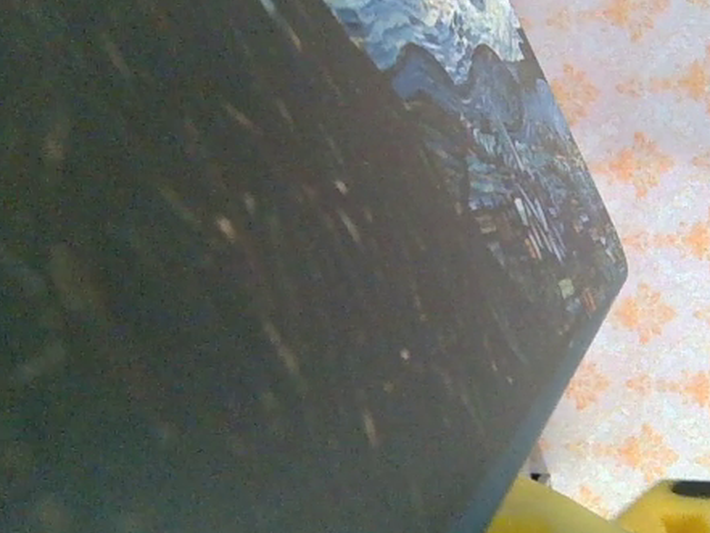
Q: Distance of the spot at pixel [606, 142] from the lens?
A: 59.5 centimeters
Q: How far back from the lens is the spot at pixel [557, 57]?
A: 60.2 centimeters
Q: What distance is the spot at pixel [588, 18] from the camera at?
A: 58.3 centimeters
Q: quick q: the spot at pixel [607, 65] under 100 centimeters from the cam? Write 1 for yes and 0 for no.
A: 1
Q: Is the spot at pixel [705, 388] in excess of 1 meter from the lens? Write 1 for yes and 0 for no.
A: 0
